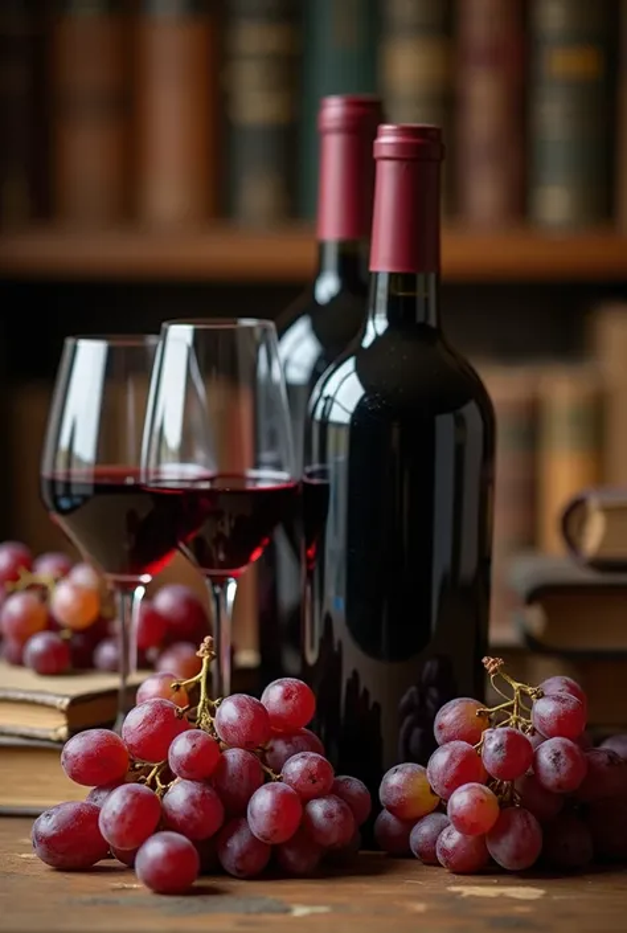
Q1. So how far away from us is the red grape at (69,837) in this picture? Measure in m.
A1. 0.95 metres.

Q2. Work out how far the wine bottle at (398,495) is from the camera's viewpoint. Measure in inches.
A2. Its depth is about 39 inches.

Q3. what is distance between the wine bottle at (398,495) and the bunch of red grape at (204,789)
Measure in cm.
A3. Best guess: 16 centimetres.

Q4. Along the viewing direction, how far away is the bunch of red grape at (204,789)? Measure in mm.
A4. The camera is 938 millimetres from the bunch of red grape at (204,789).

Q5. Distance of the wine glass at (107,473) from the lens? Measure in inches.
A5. The camera is 44 inches from the wine glass at (107,473).

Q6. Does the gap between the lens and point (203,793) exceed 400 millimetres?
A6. Yep.

